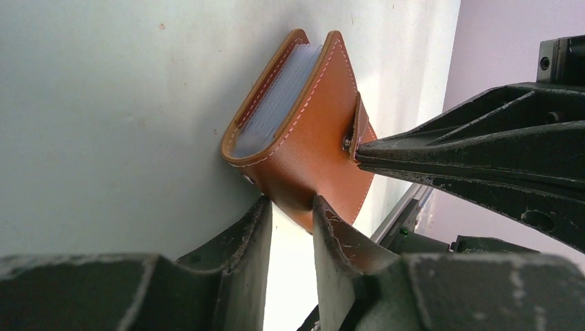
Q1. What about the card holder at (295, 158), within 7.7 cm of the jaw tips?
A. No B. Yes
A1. B.

